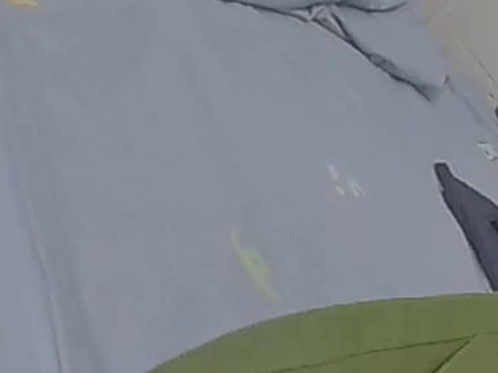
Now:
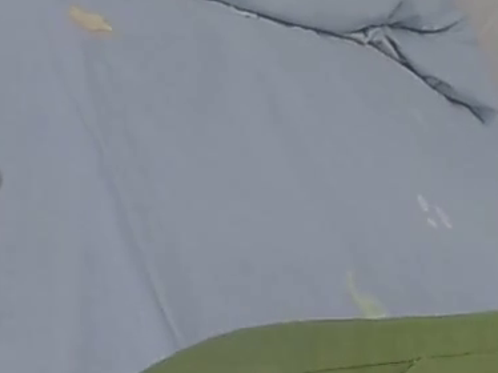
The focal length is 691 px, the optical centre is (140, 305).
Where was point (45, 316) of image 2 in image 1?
out of view
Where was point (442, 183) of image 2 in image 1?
[362, 155]
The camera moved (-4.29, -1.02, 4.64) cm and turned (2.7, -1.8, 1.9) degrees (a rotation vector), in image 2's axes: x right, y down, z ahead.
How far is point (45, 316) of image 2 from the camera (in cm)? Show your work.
Match in image 1: out of view, so can't triangulate
Estimated depth: about 22.7 cm
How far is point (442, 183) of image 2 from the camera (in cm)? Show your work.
Match in image 1: (362, 155)
Lens distortion: too large to triangulate
Estimated depth: about 56.7 cm
